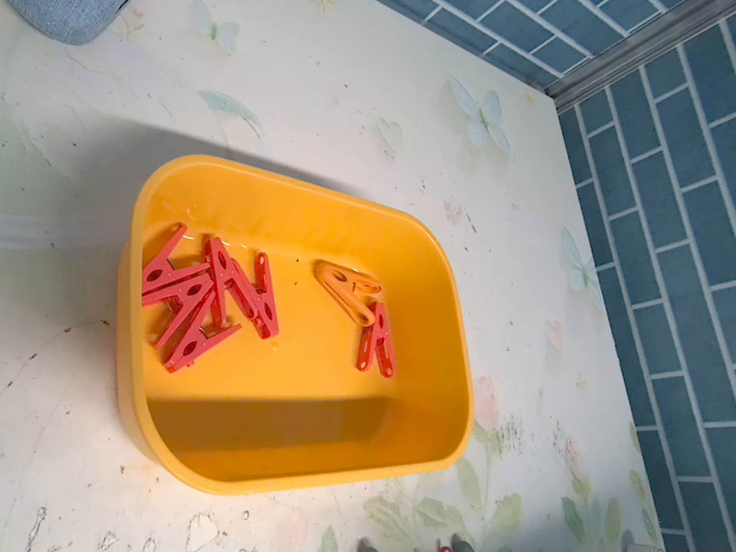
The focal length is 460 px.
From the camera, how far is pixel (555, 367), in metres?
0.603

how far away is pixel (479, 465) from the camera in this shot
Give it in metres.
0.451

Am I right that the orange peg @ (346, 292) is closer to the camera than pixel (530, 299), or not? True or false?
True.

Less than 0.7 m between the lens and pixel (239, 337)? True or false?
True.

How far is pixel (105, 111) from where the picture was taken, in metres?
0.272

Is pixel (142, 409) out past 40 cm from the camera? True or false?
False.

